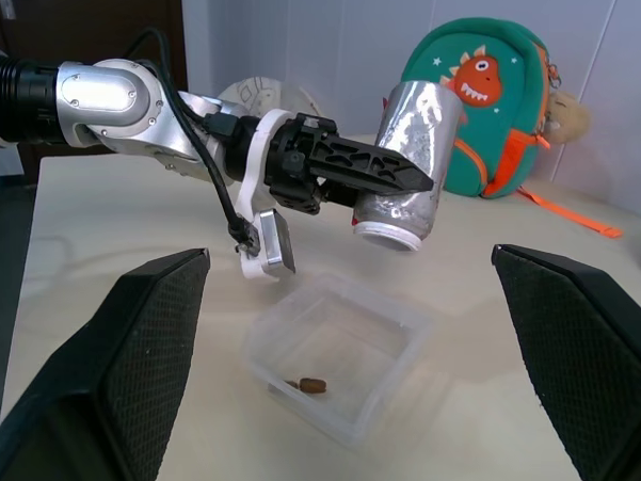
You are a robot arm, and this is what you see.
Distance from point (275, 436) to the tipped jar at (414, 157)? ~19.2 centimeters
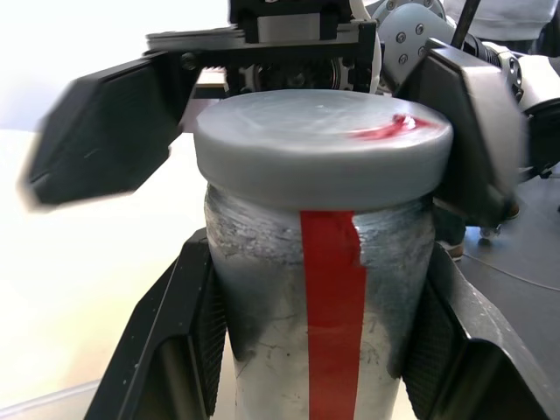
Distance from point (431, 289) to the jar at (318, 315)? ~2.2 centimeters
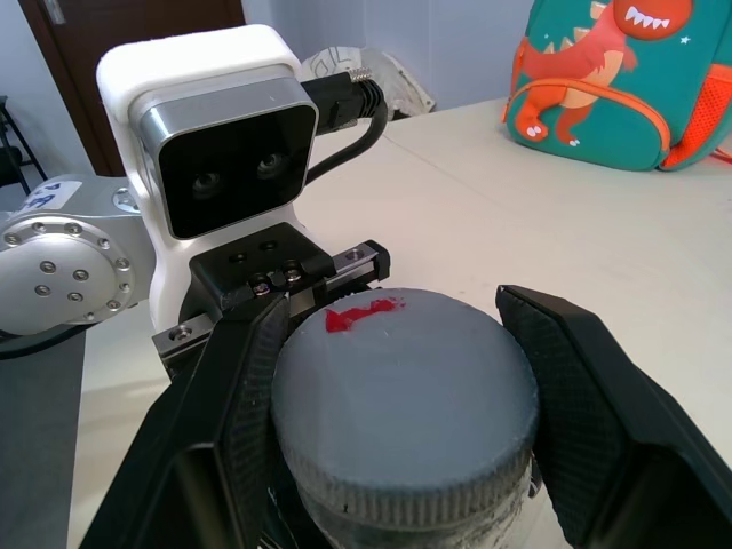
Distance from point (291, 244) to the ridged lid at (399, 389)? ~8.4 centimeters
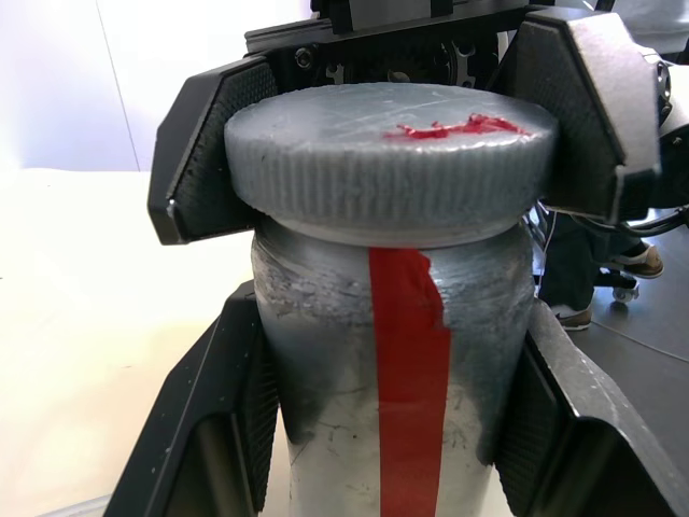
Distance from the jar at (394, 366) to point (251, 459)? ~2.7 centimeters
